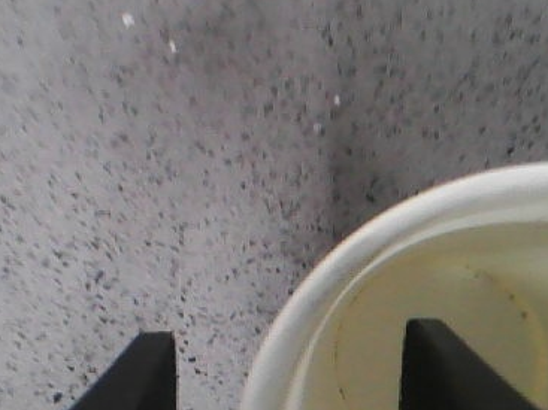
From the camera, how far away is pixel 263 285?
22.8 centimetres

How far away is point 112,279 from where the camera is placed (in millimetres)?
232

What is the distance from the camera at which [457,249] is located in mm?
192

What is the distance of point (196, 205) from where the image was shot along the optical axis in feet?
0.76

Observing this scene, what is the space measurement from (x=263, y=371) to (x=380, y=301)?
12.1 centimetres

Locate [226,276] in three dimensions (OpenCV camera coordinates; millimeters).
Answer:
(-15, 22, 229)

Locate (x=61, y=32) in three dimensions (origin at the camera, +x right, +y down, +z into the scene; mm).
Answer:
(-69, -57, 239)

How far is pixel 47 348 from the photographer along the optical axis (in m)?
0.23

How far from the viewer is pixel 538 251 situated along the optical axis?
0.16m

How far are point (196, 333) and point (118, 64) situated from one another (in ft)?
0.29

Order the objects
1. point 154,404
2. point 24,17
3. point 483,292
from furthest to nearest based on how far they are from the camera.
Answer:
point 24,17, point 483,292, point 154,404

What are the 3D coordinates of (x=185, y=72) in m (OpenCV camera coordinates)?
(-0.028, -0.043, 0.235)

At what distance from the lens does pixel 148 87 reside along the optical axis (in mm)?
235

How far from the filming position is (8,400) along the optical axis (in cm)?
23.2

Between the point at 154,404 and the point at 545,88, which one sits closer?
the point at 154,404

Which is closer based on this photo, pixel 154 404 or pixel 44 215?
pixel 154 404

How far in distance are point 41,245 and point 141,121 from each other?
51 mm

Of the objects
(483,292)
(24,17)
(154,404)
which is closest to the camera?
(154,404)

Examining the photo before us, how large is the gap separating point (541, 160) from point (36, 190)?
158 millimetres

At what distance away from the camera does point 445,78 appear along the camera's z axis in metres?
0.23

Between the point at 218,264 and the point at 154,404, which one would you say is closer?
the point at 154,404

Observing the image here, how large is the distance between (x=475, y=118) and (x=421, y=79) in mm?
20

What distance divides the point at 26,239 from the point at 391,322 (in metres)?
0.12
